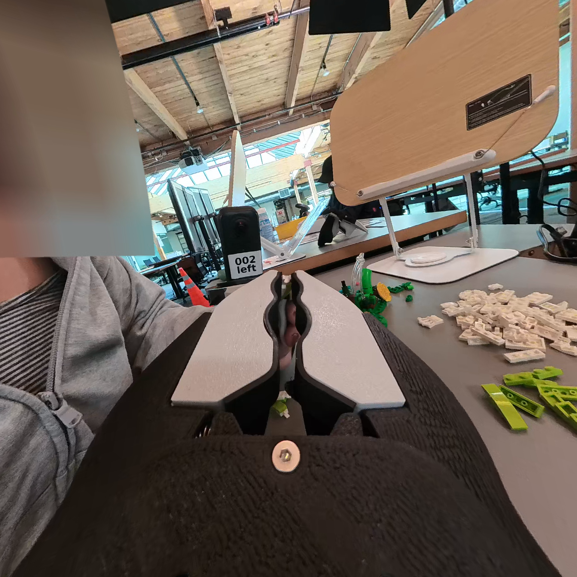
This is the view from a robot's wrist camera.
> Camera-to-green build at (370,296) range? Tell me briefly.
Maybe 33.9 cm.
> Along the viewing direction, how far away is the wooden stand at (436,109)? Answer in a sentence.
The depth is 39.3 cm.
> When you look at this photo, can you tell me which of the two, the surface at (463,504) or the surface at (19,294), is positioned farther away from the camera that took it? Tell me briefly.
Farther: the surface at (19,294)
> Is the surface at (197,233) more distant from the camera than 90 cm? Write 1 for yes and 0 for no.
1
